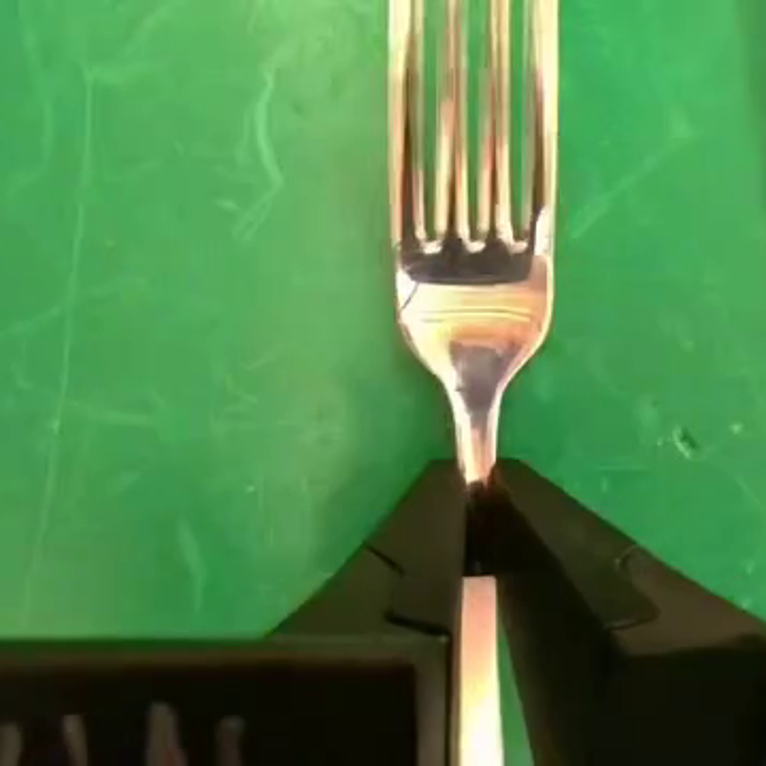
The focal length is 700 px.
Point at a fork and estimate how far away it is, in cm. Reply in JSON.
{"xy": [473, 264], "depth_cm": 10.7}
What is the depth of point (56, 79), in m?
0.119
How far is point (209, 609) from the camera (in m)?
0.109
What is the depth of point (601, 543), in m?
0.077
